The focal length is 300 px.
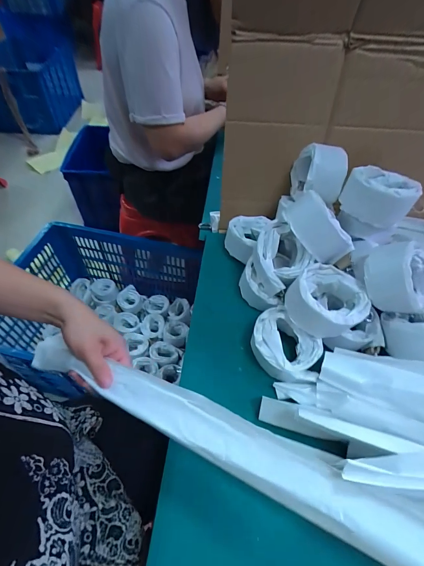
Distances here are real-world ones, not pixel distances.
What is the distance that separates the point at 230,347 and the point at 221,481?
0.595 feet

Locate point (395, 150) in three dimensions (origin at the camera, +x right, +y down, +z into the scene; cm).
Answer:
(31.3, -22.6, 50.7)

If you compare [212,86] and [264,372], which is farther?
[212,86]

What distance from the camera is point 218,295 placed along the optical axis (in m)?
0.54

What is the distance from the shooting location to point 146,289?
1.33 meters

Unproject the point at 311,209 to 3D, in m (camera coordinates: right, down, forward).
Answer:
(0.135, -0.099, 0.403)

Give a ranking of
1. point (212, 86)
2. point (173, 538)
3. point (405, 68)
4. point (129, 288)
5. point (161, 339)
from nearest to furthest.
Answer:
point (173, 538) < point (405, 68) < point (212, 86) < point (161, 339) < point (129, 288)

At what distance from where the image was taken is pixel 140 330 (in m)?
1.18

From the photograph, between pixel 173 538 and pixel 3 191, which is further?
pixel 3 191

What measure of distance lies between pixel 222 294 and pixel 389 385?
28.7 cm

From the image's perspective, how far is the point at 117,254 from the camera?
1150 millimetres

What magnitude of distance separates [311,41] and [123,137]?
593mm

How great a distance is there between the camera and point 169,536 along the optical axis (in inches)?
12.79

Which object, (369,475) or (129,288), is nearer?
(369,475)

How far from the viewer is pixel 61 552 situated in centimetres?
21.8

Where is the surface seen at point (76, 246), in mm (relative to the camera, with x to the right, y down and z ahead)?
(-544, -148, 1194)

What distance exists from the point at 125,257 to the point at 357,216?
88.7cm

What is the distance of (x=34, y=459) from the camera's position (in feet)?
0.75

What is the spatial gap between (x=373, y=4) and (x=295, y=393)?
2.059 ft

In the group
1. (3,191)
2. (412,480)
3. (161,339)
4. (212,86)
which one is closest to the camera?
(412,480)

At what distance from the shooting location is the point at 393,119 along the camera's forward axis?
1.620 ft

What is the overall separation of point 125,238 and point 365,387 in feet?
3.04

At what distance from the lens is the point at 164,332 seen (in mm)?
1172
